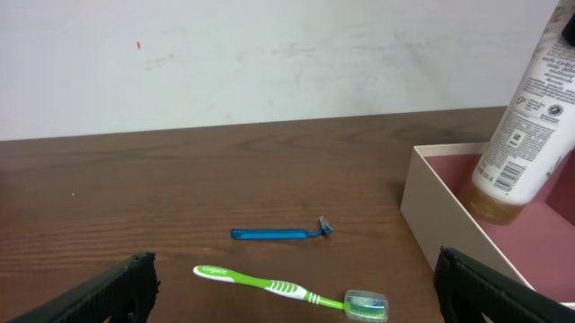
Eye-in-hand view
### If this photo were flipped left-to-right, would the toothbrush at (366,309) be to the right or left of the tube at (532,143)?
right

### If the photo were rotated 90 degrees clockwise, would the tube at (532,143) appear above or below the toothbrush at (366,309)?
below

